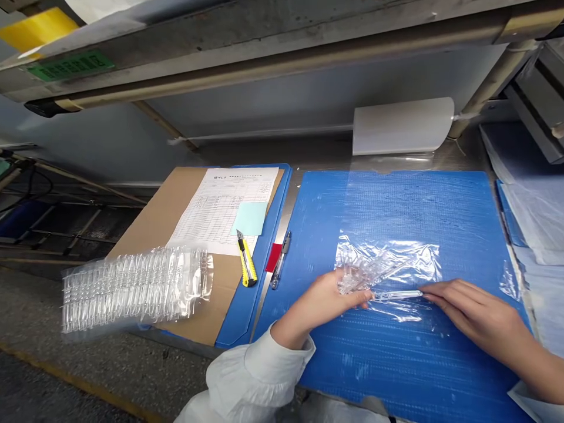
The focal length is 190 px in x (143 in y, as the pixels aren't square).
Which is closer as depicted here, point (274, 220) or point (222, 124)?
point (274, 220)

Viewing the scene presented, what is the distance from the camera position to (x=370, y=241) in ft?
1.053

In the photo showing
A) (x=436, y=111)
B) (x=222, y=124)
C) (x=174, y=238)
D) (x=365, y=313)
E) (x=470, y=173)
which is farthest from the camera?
(x=222, y=124)

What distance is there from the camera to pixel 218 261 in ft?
1.266

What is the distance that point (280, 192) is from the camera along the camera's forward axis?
437 millimetres

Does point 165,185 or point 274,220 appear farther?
point 165,185

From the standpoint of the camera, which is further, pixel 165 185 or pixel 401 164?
pixel 165 185

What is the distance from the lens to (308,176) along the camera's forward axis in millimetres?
443

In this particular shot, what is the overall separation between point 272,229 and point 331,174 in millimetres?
217

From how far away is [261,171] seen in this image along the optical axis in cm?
48.7

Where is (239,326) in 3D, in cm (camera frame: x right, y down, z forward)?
(-7.1, 25.5, 31.4)

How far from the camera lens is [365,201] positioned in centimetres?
36.5

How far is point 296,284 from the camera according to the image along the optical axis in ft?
1.051

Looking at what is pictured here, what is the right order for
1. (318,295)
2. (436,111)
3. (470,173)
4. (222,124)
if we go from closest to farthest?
(318,295), (436,111), (470,173), (222,124)

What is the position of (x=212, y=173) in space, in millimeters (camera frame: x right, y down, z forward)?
(-191, -138, 536)

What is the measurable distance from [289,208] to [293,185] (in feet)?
0.265

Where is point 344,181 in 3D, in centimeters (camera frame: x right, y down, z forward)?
(13.9, -8.9, 40.1)

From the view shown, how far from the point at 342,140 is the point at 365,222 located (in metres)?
0.330

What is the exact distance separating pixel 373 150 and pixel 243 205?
1.061 feet

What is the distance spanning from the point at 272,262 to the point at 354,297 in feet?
0.568

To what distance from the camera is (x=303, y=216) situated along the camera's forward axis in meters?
0.388

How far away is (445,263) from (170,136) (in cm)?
78.5

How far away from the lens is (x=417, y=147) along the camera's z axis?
33.9 cm
